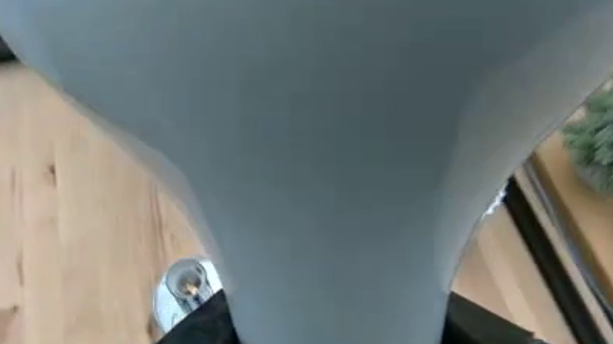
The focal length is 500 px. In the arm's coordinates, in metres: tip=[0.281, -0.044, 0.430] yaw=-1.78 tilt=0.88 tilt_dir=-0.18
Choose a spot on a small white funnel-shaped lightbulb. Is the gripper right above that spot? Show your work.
Small white funnel-shaped lightbulb: at (332, 175)
Where the gripper would land: (331, 302)
Error right in the picture ≈ -0.002 m
Error up in the picture ≈ -0.004 m
Picture right, in the arm's axes = (cos(yaw), sin(yaw)) = (cos(-1.78), sin(-1.78)) = (-0.208, -0.978)
Picture up, in the arm's axes = (-sin(yaw), cos(yaw)) = (0.978, -0.208)
Move = error right · picture right + error up · picture up = -0.002 · (-0.208, -0.978) + (-0.004) · (0.978, -0.208) = (-0.003, 0.003) m
Goal = tip + move = (0.281, -0.044) + (-0.003, 0.003) = (0.278, -0.041) m
Length of the move = √((-0.003)² + 0.003²) = 0.004 m
Lined up (within 0.02 m)? 0.004 < 0.02, so yes
